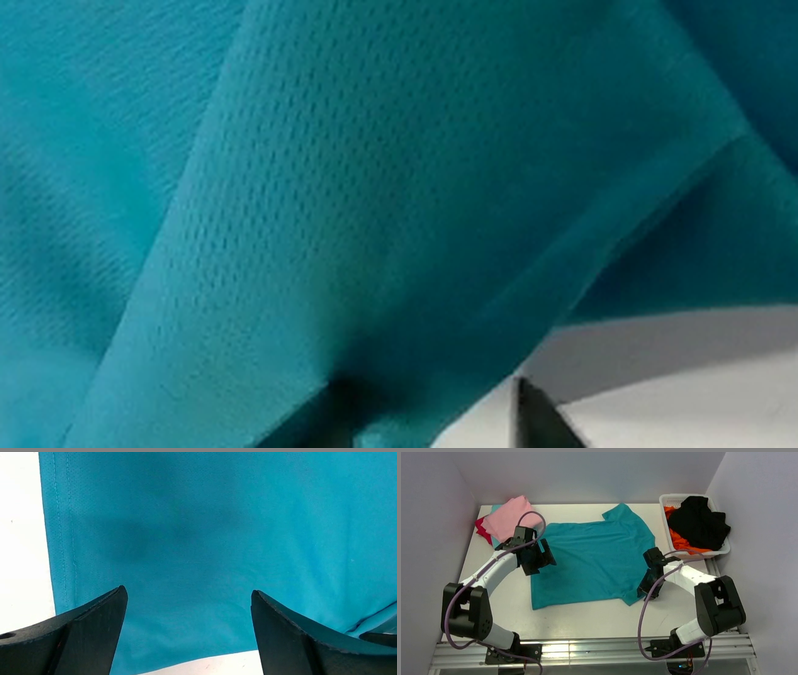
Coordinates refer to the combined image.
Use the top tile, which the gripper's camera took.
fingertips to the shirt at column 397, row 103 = 6.0 cm.
